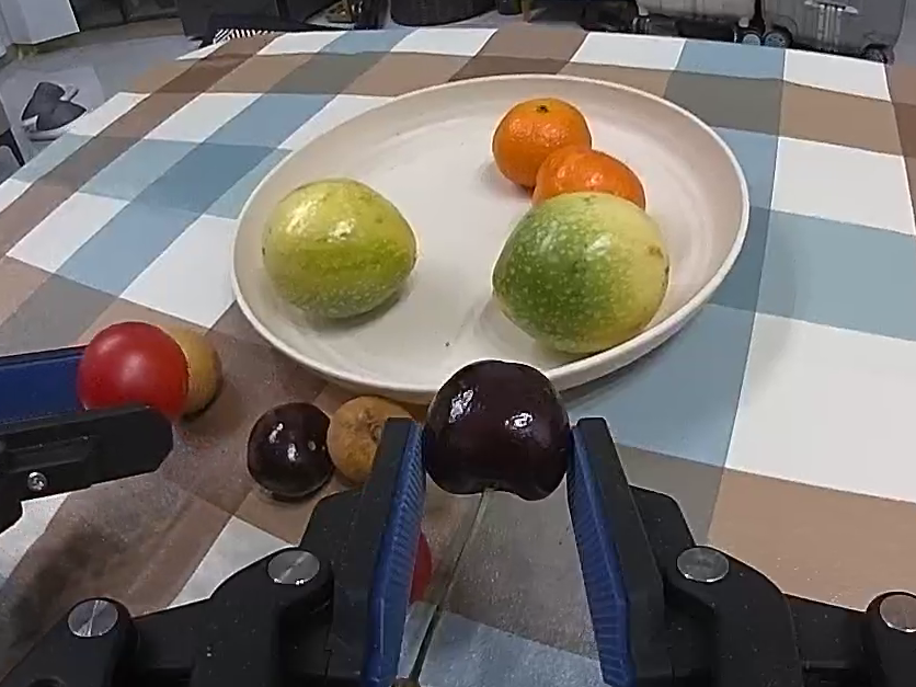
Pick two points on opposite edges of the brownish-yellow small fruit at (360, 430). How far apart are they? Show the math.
Real size ≈ 2.3 cm
Opposite edges: (335, 466), (384, 398)
Size in the image = √((384 - 335)² + (466 - 398)²) = 84 px
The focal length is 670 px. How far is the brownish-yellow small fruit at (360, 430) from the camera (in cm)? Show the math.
Depth = focal length · real size / size in the image = 670 · 2.3 / 84 = 18.3 cm
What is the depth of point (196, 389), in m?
0.20
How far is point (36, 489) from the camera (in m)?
0.12
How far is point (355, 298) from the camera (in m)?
0.22
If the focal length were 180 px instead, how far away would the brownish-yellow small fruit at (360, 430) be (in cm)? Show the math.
Depth = focal length · real size / size in the image = 180 · 2.3 / 84 = 4.9 cm
